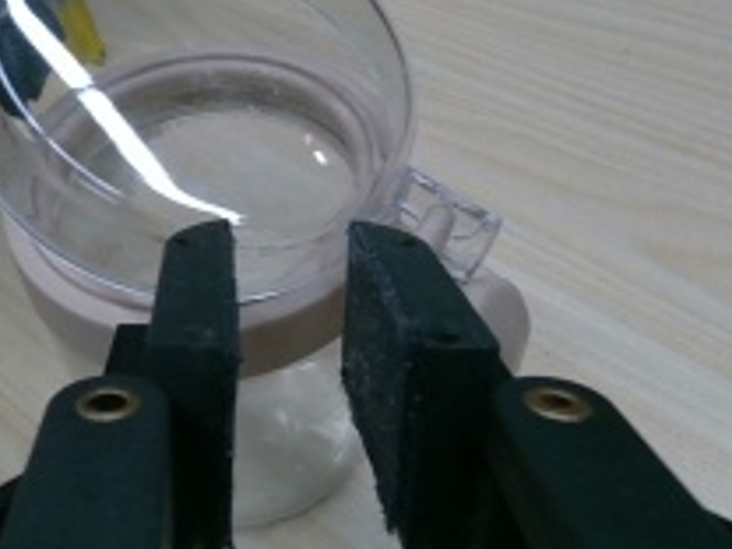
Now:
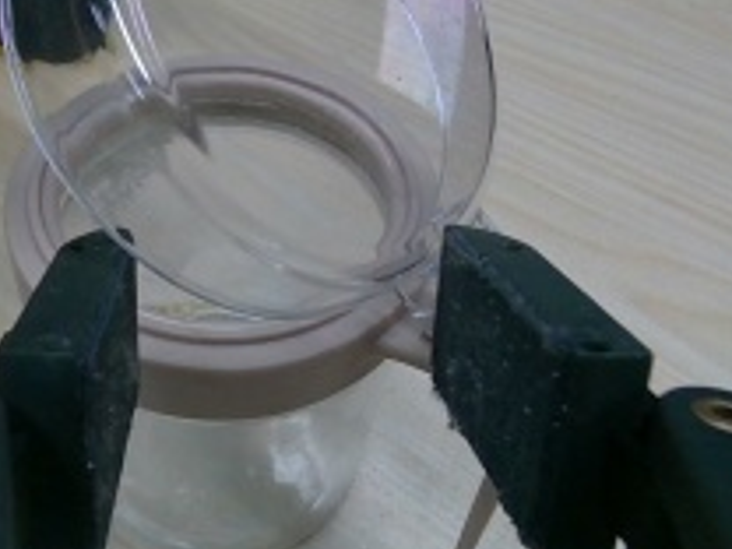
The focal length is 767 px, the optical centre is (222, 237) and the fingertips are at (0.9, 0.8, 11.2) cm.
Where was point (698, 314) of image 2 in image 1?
[714, 260]
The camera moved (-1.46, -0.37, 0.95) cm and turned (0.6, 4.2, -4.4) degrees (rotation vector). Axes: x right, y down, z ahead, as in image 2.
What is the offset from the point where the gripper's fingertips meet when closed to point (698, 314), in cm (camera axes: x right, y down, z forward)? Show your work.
In image 1: (714, 260)
Lens distortion: small
With the camera's turn undone = (714, 260) rotated by (-0.6, -4.2, 4.4) degrees = (635, 301)
Shift in x = 635 - 698 = -63 px
Pixels from centre = 635 - 222 = 413 px
Depth = (focal length * move right - pixels from centre * move ahead) / shift = (767 * (-1.46) - 413 * 0.95) / (-63) = (-1119.82 - 392.35) / (-63) = -1512.17 / (-63) = 24.0 cm
Right of the camera ≈ 15.1 cm
Down from the camera ≈ 2.4 cm
Offset = (right, down, depth) - fingertips = (15.1, 2.4, 24.0) - (0.9, 0.8, 11.2) = (14.2, 1.6, 12.8) cm
Between the fingers? no
